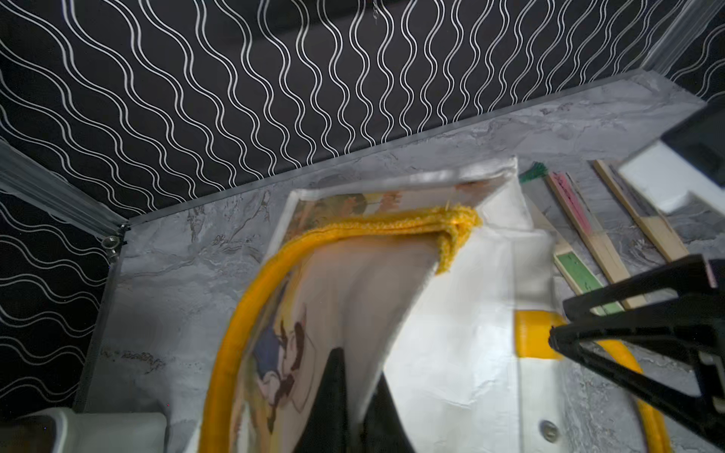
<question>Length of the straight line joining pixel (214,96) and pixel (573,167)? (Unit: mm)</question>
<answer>593 millimetres</answer>
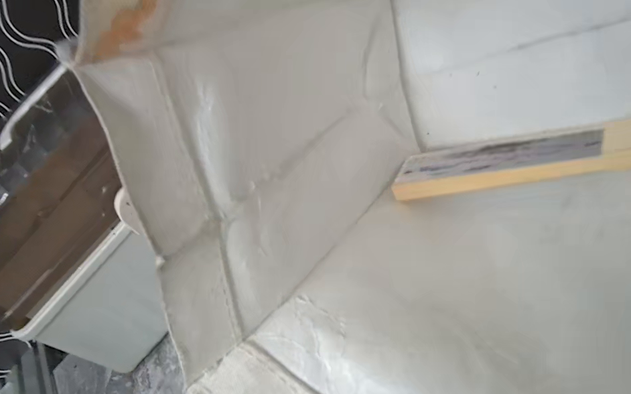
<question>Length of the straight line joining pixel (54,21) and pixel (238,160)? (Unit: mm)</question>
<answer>397 millimetres</answer>
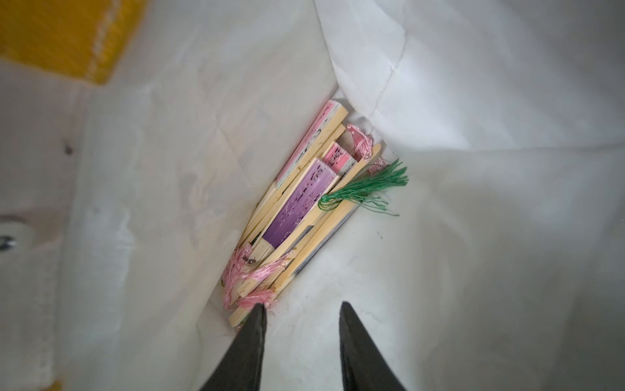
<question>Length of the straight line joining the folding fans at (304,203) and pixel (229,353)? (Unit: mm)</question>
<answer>173 millimetres</answer>
